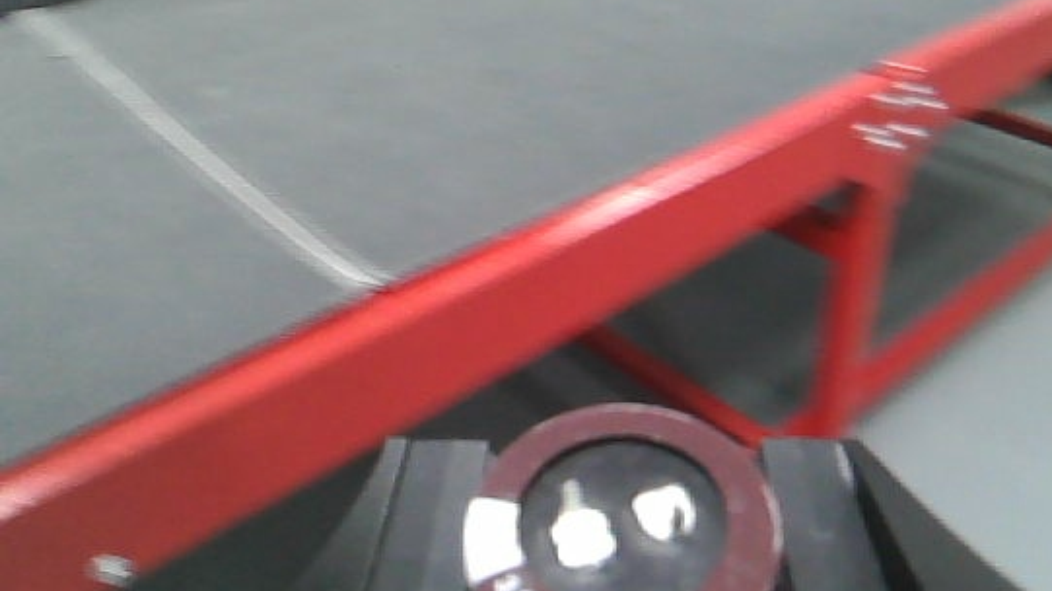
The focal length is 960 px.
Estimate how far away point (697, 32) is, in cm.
104.8
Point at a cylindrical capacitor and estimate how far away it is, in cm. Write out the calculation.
Pixel: (625, 533)
Edge pixels: (467, 575), (776, 575)
Apparent size = 776 - 467 = 309 px
Actual size ≈ 3.0 cm
Distance from the camera = focal length * actual size / apparent size = 960 * 3.0 / 309 = 9.3 cm
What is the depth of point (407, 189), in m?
0.777
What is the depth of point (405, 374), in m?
0.612
